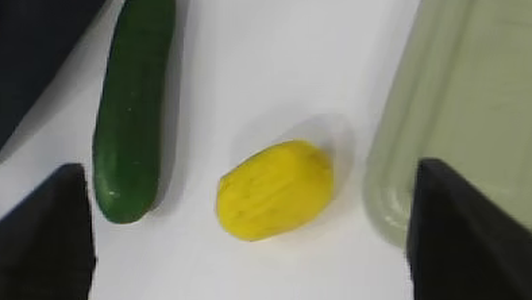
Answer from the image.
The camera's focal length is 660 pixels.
the lemon broader than 0.094 meters Answer: no
For my depth test, please say which of the lemon and the lunch box is the farther object. Reply in plain English. Answer: That would be the lemon.
Along whichever side is longest, how long is the lemon? Reply in plain English. Answer: About 0.066 meters.
Please report the distance between the lens and the cucumber. Reply in plain English. Answer: It's roughly 0.432 meters from the lens.
